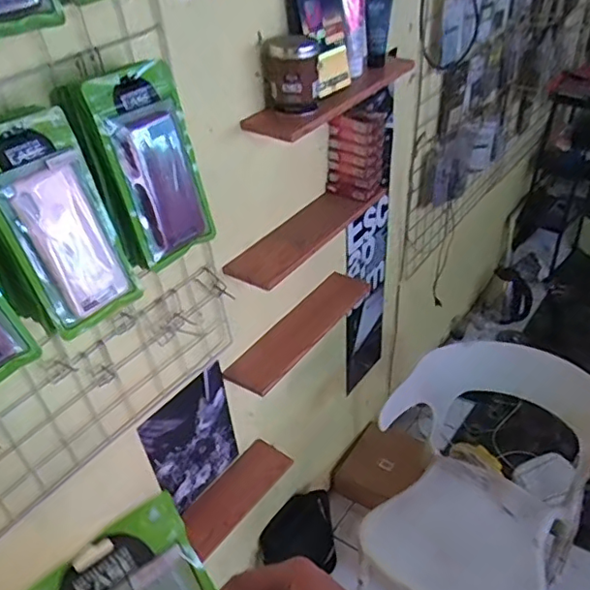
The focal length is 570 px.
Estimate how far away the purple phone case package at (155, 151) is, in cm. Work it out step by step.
Opposite edges: (117, 70), (180, 254)
True size ≈ 22.6 cm
Size in pixels = sqrt((180 - 117)^2 + (254 - 70)^2) = 194 px
Depth = focal length * true size / size in pixels = 570 * 22.6 / 194 = 66.4 cm
